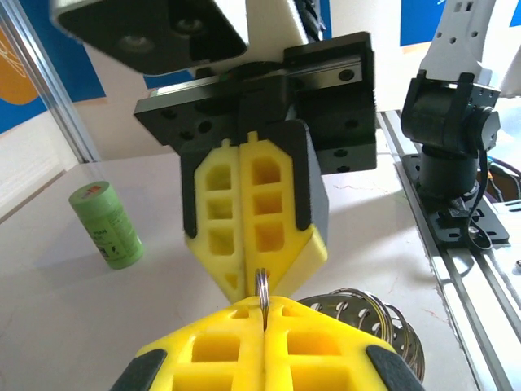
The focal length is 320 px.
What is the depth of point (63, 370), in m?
0.306
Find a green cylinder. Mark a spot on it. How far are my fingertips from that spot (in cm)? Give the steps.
Where the fingertips would meet: at (266, 314), depth ≈ 9.4 cm
Green cylinder: at (98, 208), depth ≈ 36.8 cm
Ahead = object depth - fingertip depth = 36.8 - 9.4 = 27.4 cm
Right of the fingertips ≈ -18.9 cm
Down from the fingertips ≈ -2.0 cm
Straight-line distance = √(ahead² + right² + down²) = √(27.4² + (-18.9)² + (-2.0)²) = 33.3 cm
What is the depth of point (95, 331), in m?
0.339
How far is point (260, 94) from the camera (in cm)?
12.0
